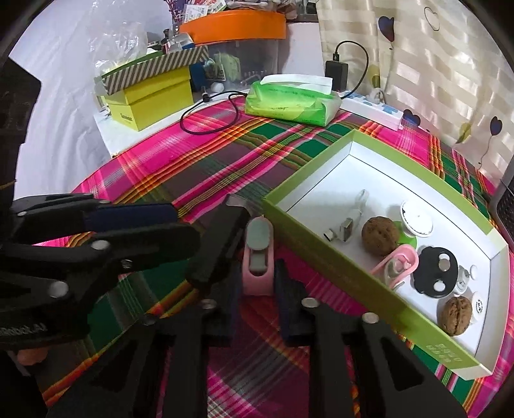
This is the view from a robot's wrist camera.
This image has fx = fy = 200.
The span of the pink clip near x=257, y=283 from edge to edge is 18 millimeters.
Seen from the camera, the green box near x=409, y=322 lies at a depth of 77 millimeters.
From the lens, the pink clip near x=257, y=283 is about 105 millimeters away.
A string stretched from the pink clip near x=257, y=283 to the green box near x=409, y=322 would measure 98 millimeters.
